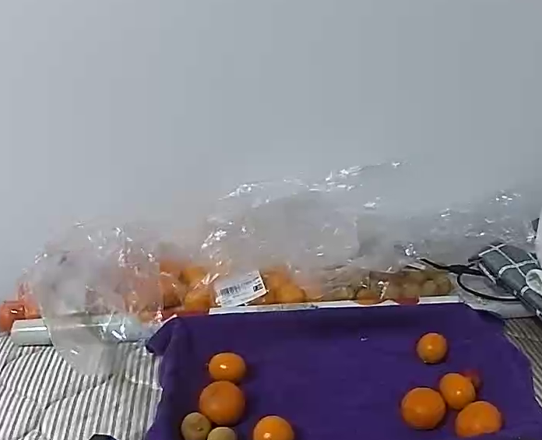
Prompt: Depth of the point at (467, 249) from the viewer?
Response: About 605 mm.

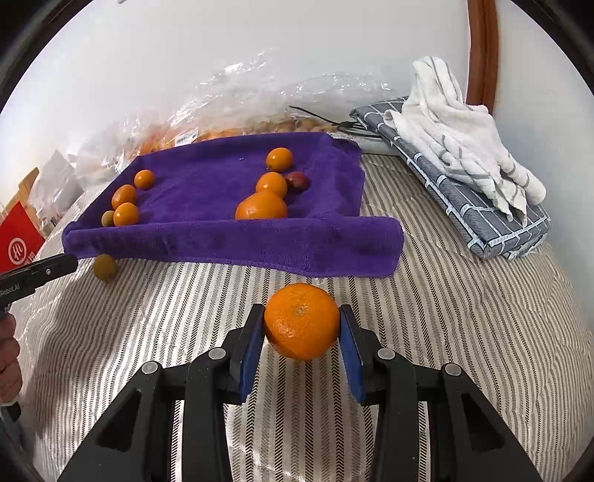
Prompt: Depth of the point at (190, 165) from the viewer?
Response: About 312 mm.

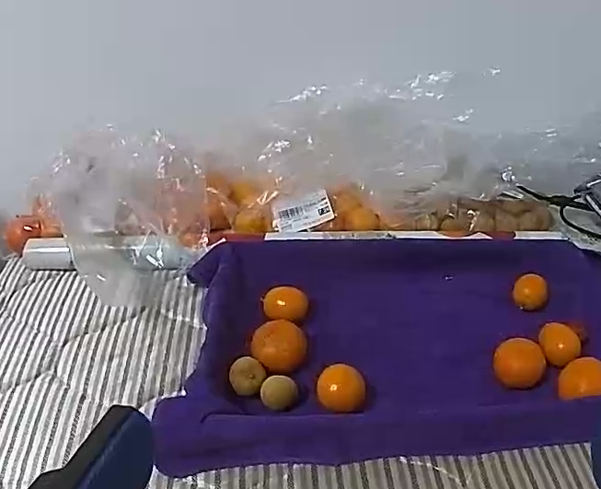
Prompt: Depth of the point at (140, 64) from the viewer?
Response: About 582 mm.

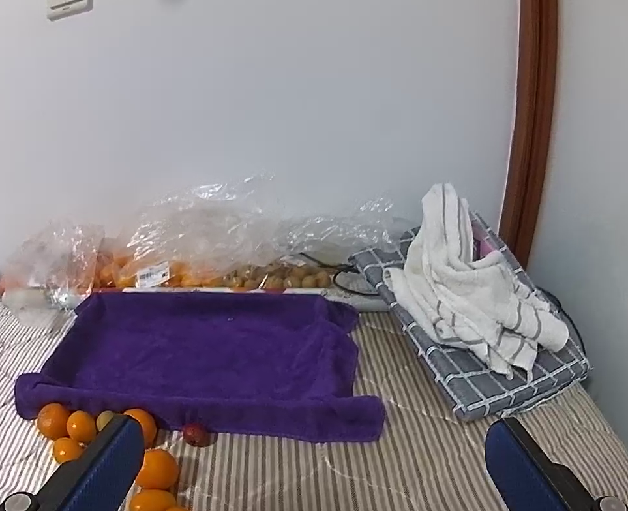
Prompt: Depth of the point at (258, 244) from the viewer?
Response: About 610 mm.

